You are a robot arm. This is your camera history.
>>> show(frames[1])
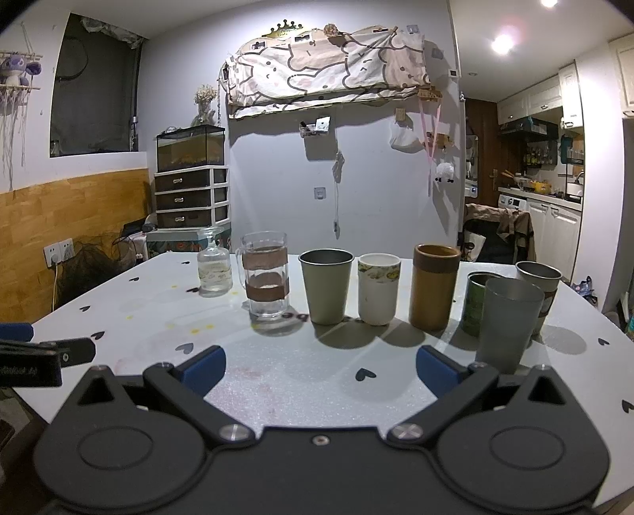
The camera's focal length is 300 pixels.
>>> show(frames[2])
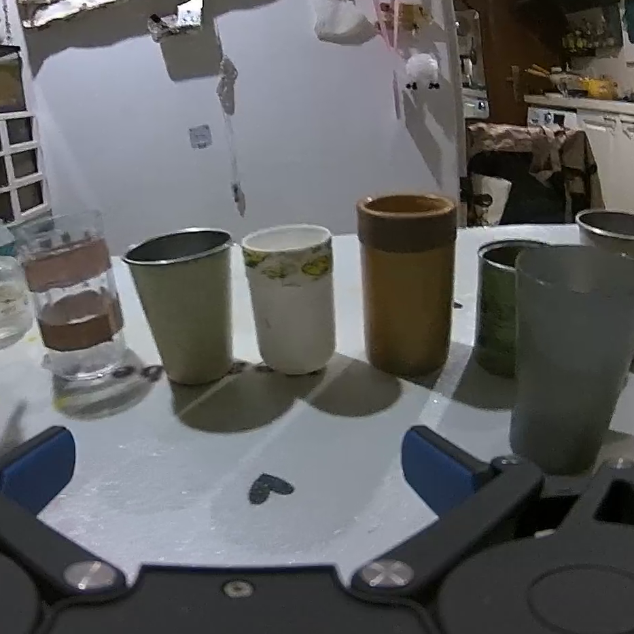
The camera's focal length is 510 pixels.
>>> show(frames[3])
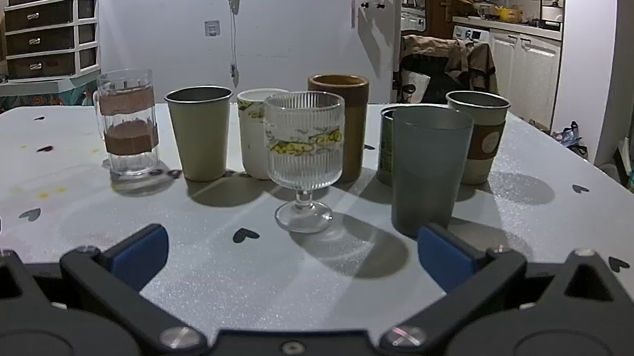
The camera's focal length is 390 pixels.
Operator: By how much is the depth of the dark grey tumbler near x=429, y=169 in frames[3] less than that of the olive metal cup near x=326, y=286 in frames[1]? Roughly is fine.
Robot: 106 millimeters
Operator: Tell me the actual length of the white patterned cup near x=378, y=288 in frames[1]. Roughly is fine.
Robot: 108 millimeters
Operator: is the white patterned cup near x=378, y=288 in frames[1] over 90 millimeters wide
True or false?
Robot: false
